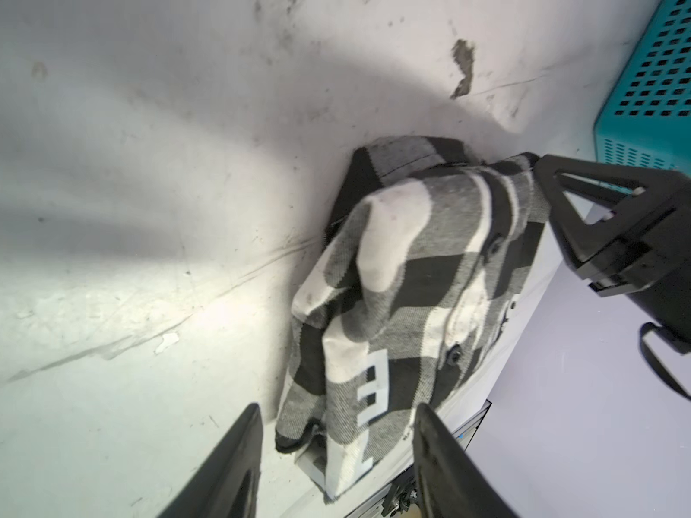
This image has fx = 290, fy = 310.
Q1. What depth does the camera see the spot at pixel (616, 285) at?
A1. Estimated at 19.3 centimetres.

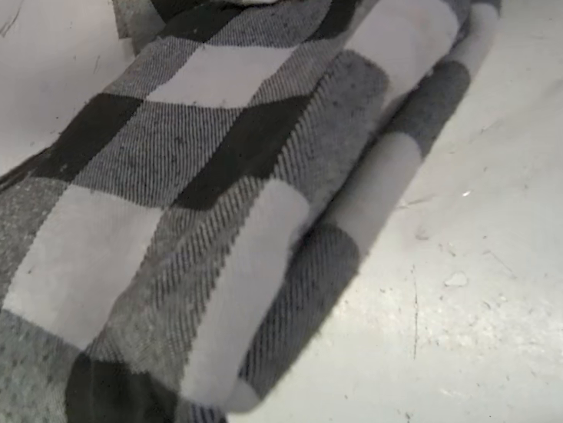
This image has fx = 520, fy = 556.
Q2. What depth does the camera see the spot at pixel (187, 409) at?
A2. Estimated at 8.7 centimetres.

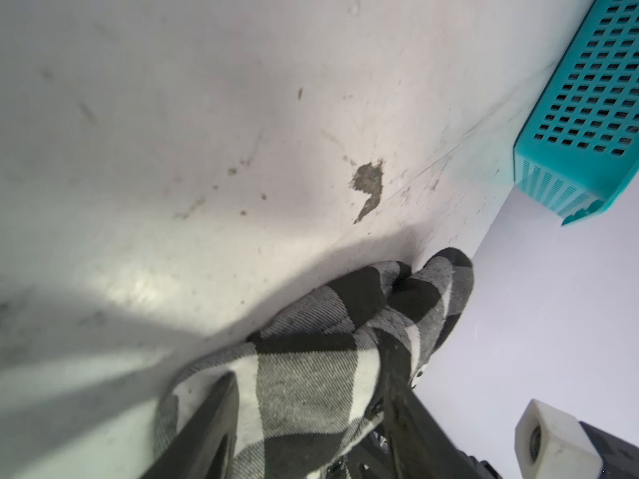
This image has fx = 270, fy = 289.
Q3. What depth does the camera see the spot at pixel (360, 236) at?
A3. Estimated at 13.9 centimetres.

